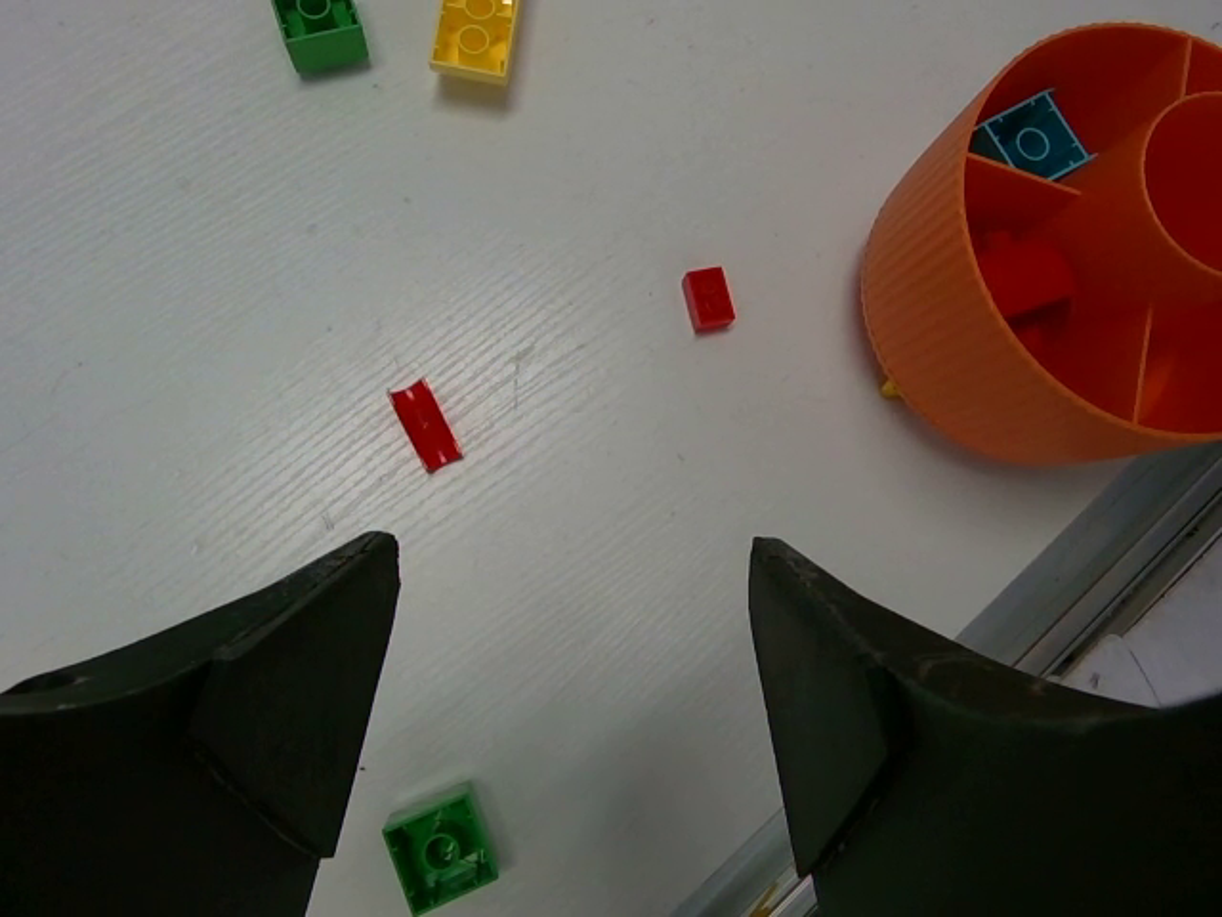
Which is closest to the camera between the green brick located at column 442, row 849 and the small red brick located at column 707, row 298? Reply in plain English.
The green brick located at column 442, row 849 and the small red brick located at column 707, row 298 differ in depth, and the closer of them is the green brick.
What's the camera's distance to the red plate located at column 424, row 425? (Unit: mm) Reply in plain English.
The z-distance from the camera to the red plate located at column 424, row 425 is 293 mm.
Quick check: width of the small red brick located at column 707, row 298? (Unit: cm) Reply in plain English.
The small red brick located at column 707, row 298 is approximately 2.0 cm in width.
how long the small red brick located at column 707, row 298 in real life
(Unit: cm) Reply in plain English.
From one end to the other, the small red brick located at column 707, row 298 is roughly 2.8 cm.
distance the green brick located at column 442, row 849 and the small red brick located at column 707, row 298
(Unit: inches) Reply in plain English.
Taking depth into account, the green brick located at column 442, row 849 and the small red brick located at column 707, row 298 are 9.3 in apart.
